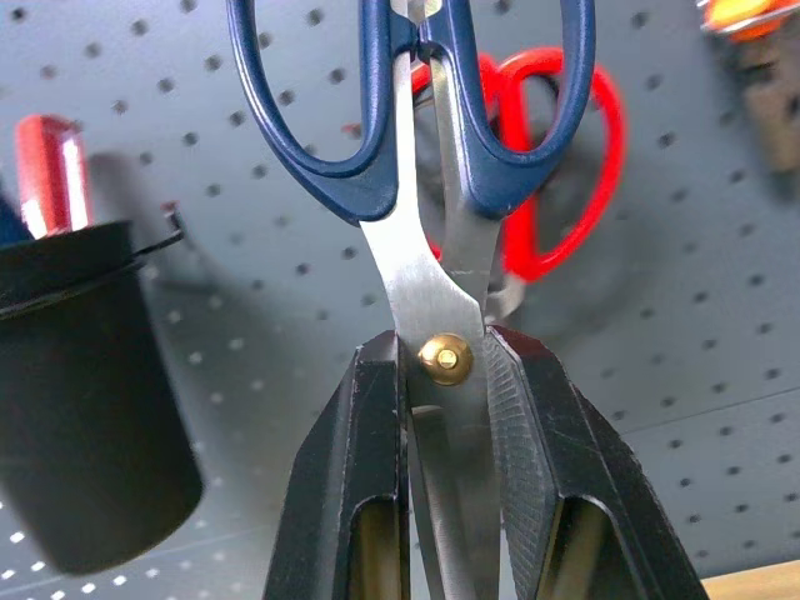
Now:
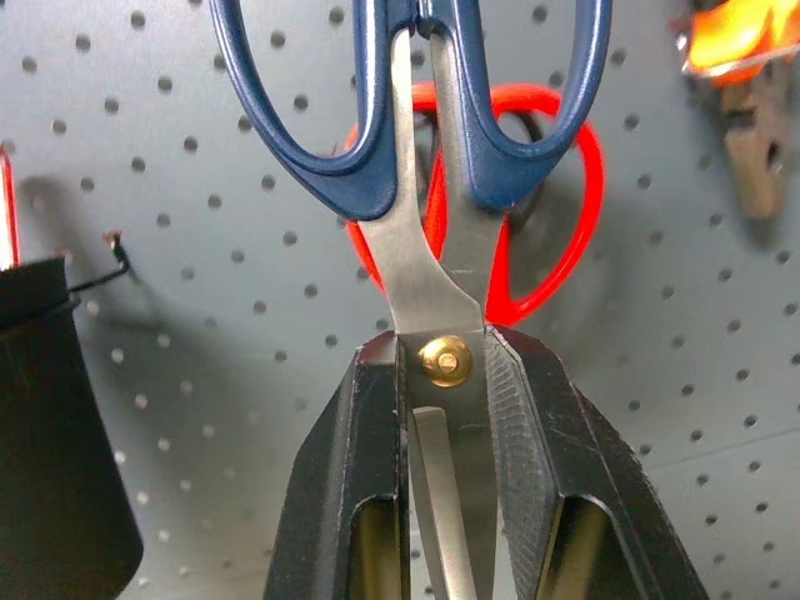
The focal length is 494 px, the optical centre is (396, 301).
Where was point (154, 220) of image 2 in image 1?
[206, 190]
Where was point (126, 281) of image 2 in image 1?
[181, 248]
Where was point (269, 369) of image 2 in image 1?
[311, 328]
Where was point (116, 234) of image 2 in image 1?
[173, 204]
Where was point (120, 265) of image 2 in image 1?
[176, 232]
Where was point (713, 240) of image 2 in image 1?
[734, 196]
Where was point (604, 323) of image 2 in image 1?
[627, 279]
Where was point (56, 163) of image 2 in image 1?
[118, 140]
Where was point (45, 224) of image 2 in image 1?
[110, 196]
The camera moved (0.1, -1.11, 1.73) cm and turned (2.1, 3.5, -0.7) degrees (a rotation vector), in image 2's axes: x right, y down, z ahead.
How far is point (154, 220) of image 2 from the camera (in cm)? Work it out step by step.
Same point in image 1: (206, 190)
Lens distortion: small
Without the rotation = (206, 190) rotated by (-2.1, -3.5, 0.7) degrees = (173, 204)
Parallax in x = 173 − 154 = 19 px
Pixels from centre = 173 − 396 = -223 px
Depth = (focal length × move right − pixels from centre × move ahead) / parallax = (494 × 0.1 − (-223) × 1.73) / 19 = (49.4 − (-385.79)) / 19 = 435.19 / 19 = 22.9 cm
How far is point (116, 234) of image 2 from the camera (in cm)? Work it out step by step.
Same point in image 1: (173, 204)
Lens distortion: small
Without the rotation = (173, 204) rotated by (-2.1, -3.5, 0.7) degrees = (138, 217)
Parallax in x = 138 − 116 = 22 px
Pixels from centre = 138 − 396 = -258 px
Depth = (focal length × move right − pixels from centre × move ahead) / parallax = (494 × 0.1 − (-258) × 1.73) / 22 = (49.4 − (-446.34)) / 22 = 495.74 / 22 = 22.5 cm
